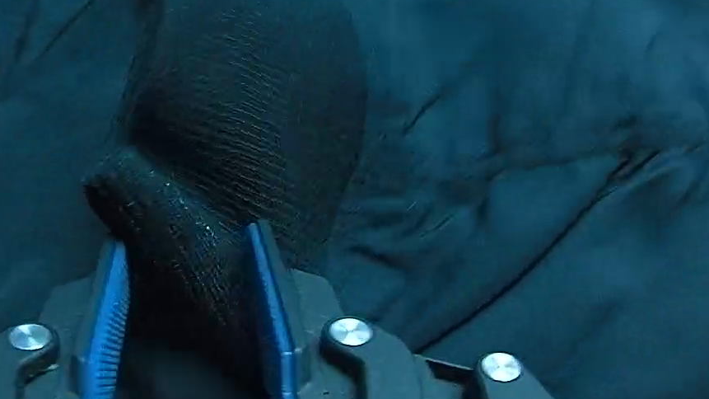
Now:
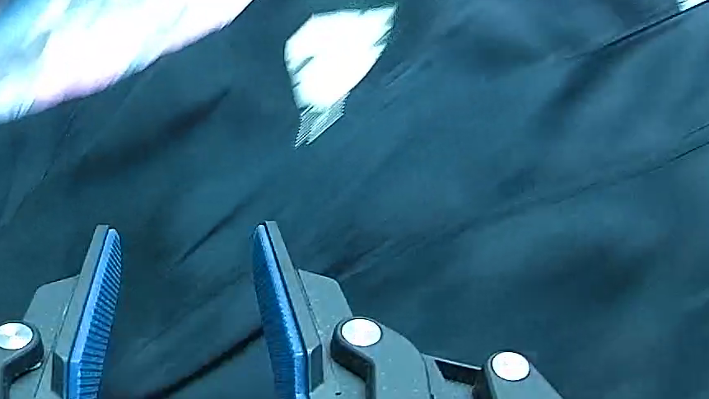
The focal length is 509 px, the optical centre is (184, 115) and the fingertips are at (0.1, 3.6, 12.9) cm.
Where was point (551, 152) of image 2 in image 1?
out of view
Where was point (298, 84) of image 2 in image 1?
out of view
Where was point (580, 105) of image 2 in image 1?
out of view
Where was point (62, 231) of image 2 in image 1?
[107, 88]
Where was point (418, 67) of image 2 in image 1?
out of view
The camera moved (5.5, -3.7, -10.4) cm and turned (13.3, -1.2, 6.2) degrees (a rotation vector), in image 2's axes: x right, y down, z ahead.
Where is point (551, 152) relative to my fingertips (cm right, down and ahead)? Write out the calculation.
Same point in image 1: out of view, so can't triangulate
Depth by eye ≈ 16.3 cm
Right of the camera ≈ 14.6 cm
Down from the camera ≈ 1.5 cm
From the fingertips = (right, down, depth) − fingertips = (14.6, 1.5, 16.3) − (0.1, 3.6, 12.9) = (14.5, -2.1, 3.4) cm
Would the fingertips close on that exact spot? no
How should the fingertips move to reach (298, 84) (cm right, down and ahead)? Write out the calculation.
Same point in image 1: out of view, so can't triangulate
Depth by eye ≈ 28.6 cm
Right of the camera = (x − centre x) × depth / focal length = (298 − 184) × 28.6 / 509 = 6.4 cm
Down from the camera = (y − centre y) × depth / focal length = (84 − 115) × 28.6 / 509 = -1.7 cm
From the fingertips = (right, down, depth) − fingertips = (6.4, -1.7, 28.6) − (0.1, 3.6, 12.9) = (6.3, -5.3, 15.7) cm
Would the fingertips close on that exact spot? no
